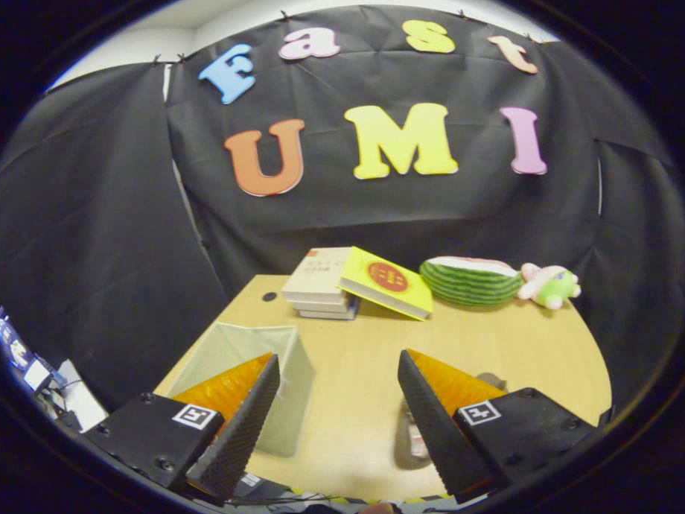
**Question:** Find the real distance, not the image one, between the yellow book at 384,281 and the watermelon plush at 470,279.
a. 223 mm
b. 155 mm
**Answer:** a. 223 mm

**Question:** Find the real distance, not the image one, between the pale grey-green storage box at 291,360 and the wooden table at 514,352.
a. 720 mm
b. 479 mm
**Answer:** b. 479 mm

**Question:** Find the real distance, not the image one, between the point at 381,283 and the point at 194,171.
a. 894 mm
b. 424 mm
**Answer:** a. 894 mm

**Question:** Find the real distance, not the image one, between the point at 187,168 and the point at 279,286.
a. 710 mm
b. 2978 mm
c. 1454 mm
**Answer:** a. 710 mm

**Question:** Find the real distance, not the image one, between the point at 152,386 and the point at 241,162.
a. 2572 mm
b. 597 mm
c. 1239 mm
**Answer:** c. 1239 mm

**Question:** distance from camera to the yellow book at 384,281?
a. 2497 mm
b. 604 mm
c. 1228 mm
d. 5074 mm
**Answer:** b. 604 mm

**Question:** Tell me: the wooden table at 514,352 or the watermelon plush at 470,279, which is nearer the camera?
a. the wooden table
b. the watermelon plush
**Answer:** a. the wooden table

